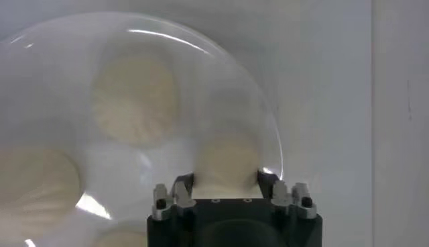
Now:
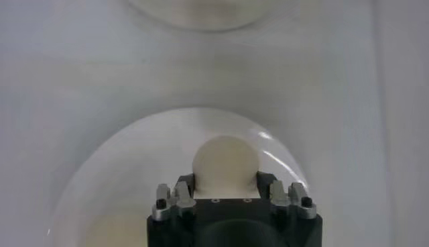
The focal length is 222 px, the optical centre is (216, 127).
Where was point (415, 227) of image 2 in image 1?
[395, 176]
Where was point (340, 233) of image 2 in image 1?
[311, 182]
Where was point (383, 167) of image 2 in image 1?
[366, 108]
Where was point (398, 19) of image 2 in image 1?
out of view
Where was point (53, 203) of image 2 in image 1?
out of view
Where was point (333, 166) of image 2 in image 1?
[308, 103]
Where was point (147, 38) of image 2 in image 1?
out of view
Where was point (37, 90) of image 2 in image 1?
out of view
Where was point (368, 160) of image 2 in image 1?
[350, 98]
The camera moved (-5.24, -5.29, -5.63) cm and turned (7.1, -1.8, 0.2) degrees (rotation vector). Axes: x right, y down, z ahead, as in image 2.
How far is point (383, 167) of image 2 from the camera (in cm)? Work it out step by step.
In image 1: (366, 108)
Lens distortion: small
With the camera's turn undone = (366, 108) rotated by (-7.1, 1.8, -0.2) degrees = (376, 135)
Disparity in y = 135 − 167 = -32 px
Pixels from centre = 135 − 127 = 8 px
Depth = (focal length × move down − pixels from centre × move ahead) ÷ disparity = (222 × (-5.29) − 8 × (-5.63)) ÷ (-32) = (-1174.38 − (-45.04)) ÷ (-32) = -1129.34 ÷ (-32) = 35.3 cm
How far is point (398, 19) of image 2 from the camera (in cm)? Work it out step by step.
In image 1: out of view, so can't triangulate
Depth ≈ 36.7 cm
